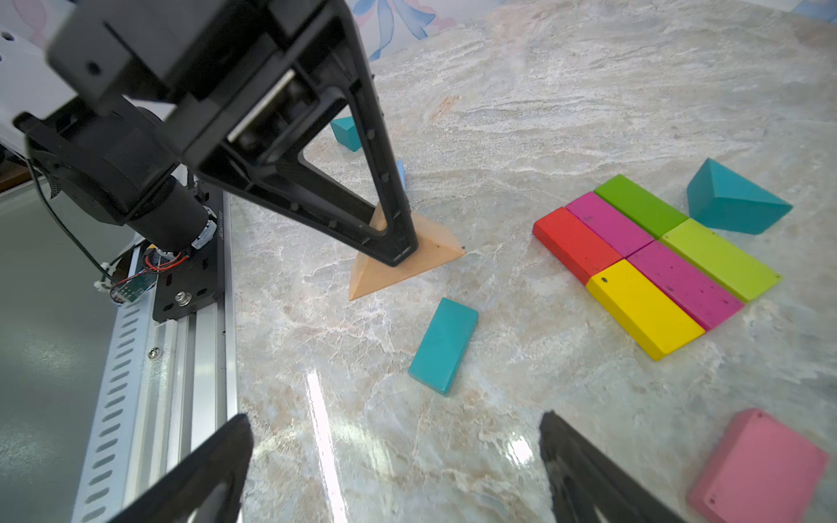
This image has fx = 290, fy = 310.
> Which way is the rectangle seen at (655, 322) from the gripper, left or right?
To line up with the rectangle seen at (655, 322), the gripper must shift right.
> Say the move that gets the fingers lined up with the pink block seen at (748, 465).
Lining the jaws up with the pink block seen at (748, 465) requires a translation of 17.5 centimeters right and 6.4 centimeters down.
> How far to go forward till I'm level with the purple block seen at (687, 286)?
The gripper's remaining advance to be level with the purple block seen at (687, 286) is 10.9 centimeters.
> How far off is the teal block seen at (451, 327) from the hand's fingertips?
Right now, the teal block seen at (451, 327) is 12.6 centimeters from the gripper tips.
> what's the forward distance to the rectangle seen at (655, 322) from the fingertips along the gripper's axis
Only counting the approach direction, the rectangle seen at (655, 322) is forward of the fingertip plane by 9.3 centimeters.
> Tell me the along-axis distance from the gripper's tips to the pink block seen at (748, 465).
The remaining forward travel before the fingers are even with the pink block seen at (748, 465) is 2.9 centimeters.
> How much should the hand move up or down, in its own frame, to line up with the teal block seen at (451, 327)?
The up/down move of the end effector in its own frame that lines it up with the teal block seen at (451, 327) is 4.9 centimeters down.
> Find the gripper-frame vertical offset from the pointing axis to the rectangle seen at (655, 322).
For the arm to point straight at the rectangle seen at (655, 322), its up/down shift in the tool frame is 3.0 centimeters down.
